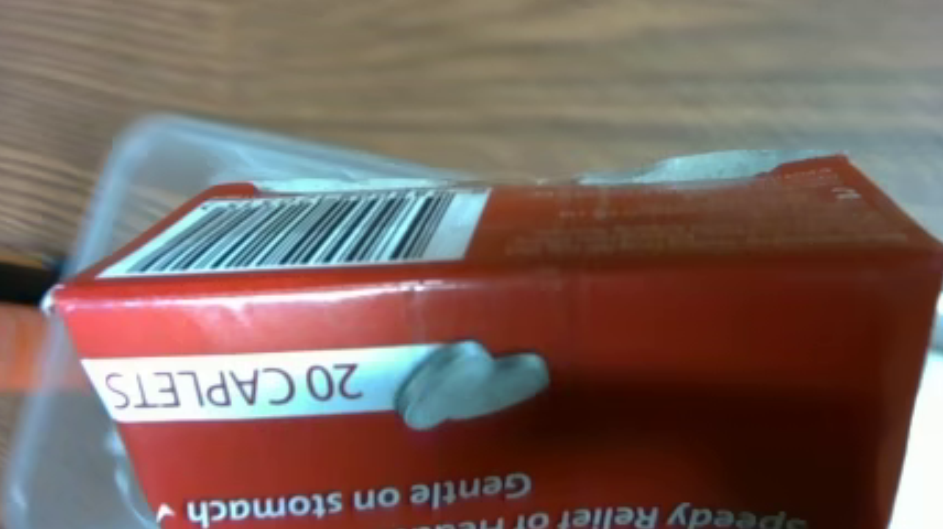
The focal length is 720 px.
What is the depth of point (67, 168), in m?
0.354
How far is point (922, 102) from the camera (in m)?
0.242
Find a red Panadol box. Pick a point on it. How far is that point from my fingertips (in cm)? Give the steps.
Where the fingertips would meet: pixel (527, 524), depth ~ 9.5 cm
Red Panadol box: pixel (514, 408), depth ~ 5.6 cm
Forward = object depth - fingertip depth = 5.6 - 9.5 = -3.9 cm
Right of the fingertips ~ -0.1 cm
Down from the fingertips ~ -2.3 cm
Total distance = sqrt(forward**2 + right**2 + down**2) = sqrt((-3.9)**2 + (-0.1)**2 + (-2.3)**2) = 4.5 cm
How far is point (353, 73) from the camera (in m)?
0.313
